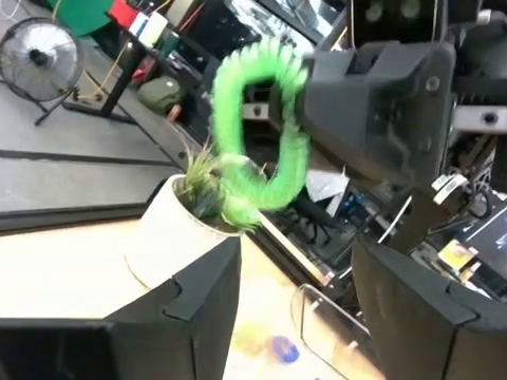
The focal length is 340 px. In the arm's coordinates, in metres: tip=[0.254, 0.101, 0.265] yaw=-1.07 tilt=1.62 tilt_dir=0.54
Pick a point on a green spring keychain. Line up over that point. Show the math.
Green spring keychain: pixel (257, 133)
Where the gripper would land: below the image
Gap right in the image: about -0.029 m
Gap up in the image: about 0.037 m
Image right, in the arm's axes = (cos(yaw), sin(yaw)) = (cos(-1.07), sin(-1.07)) = (0.480, -0.877)
Image up, in the arm's axes = (-sin(yaw), cos(yaw)) = (0.877, 0.480)
Move = gap right * image right + gap up * image up = -0.029 * (0.480, -0.877) + 0.037 * (0.877, 0.480) = (0.019, 0.043) m
Target = tip + move = (0.254, 0.101) + (0.019, 0.043) = (0.273, 0.144) m
Distance to move = sqrt(0.019^2 + 0.043^2) = 0.047 m
Lined up already (within 0.02 m)? 0.047 >= 0.02, so no
